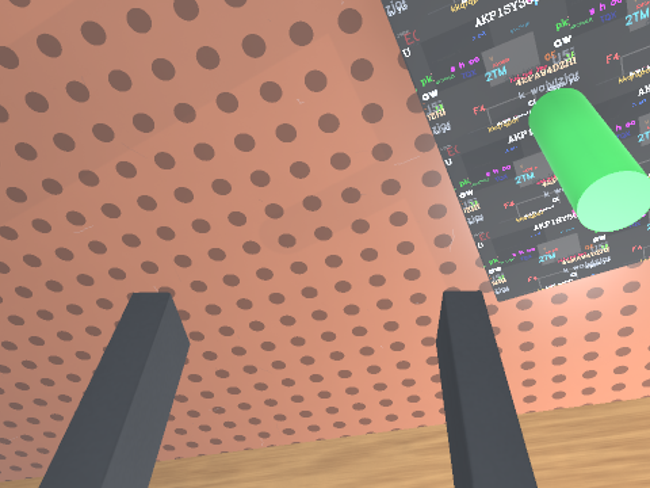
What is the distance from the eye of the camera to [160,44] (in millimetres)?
274

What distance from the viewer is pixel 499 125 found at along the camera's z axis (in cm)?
27.3

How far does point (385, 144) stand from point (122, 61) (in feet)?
0.489

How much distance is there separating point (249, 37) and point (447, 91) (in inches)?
4.14

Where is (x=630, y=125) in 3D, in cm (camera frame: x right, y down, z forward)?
(16.3, -6.3, 26.8)

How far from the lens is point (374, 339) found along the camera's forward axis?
16.47 inches

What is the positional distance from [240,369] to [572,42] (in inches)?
13.71

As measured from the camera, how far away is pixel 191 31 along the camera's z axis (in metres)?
0.269

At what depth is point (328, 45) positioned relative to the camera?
0.884 ft

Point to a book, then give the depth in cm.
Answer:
(641, 86), 25.4 cm

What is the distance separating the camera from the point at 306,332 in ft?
1.366

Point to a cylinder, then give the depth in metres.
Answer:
(589,161), 0.209 metres

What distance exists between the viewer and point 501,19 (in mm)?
238

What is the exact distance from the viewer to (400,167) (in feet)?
1.030

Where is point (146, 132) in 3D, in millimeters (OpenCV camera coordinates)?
(-103, -65, 308)
